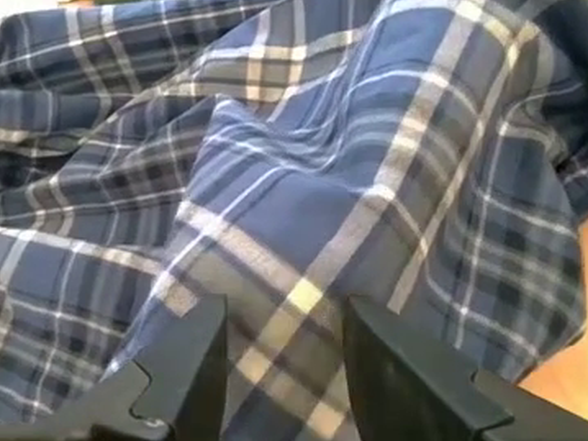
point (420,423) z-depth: 7.2 cm
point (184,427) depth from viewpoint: 6.1 cm
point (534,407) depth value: 6.6 cm
